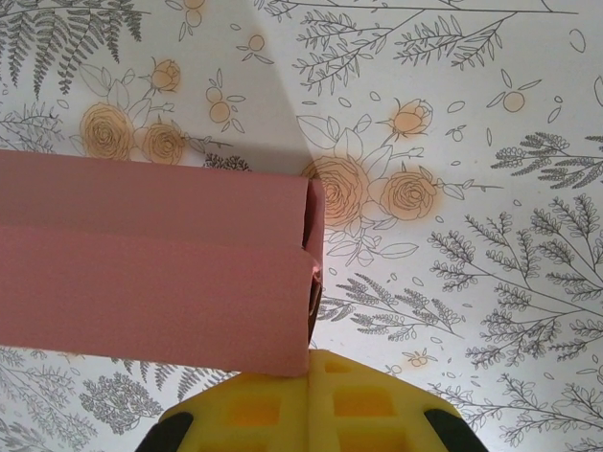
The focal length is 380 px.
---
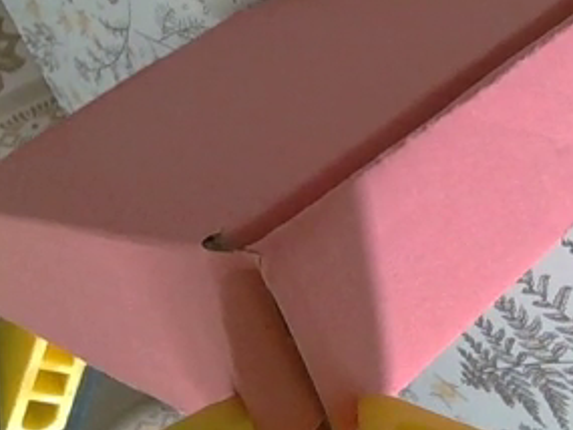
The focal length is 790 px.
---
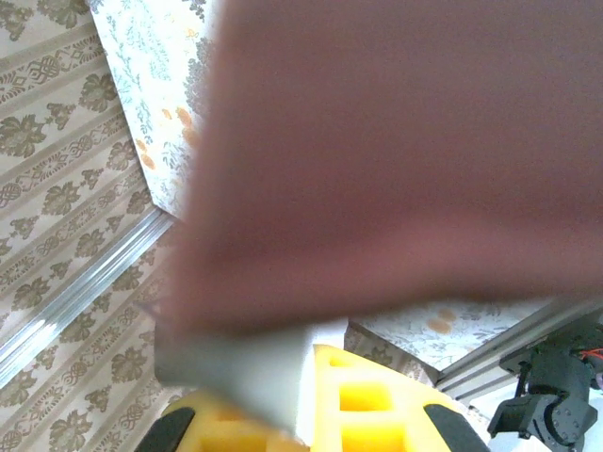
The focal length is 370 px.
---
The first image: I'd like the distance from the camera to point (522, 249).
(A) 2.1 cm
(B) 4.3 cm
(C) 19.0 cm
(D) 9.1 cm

C

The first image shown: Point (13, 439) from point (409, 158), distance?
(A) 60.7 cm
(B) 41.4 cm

B

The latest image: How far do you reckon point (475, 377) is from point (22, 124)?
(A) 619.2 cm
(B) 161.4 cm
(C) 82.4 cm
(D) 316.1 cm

C

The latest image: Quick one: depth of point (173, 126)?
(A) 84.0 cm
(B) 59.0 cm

B

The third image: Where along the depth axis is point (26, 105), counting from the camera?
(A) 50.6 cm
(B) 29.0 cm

A

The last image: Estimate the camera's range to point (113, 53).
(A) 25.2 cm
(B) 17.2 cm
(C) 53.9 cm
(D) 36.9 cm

C

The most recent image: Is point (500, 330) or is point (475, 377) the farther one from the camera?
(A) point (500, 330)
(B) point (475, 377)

B

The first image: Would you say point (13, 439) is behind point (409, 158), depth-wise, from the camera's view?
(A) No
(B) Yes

B

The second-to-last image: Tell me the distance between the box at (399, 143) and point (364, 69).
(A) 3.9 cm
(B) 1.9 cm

A

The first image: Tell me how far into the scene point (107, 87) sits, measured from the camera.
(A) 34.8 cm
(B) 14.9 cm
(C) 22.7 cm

C

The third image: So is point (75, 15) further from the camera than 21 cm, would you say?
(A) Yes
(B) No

A

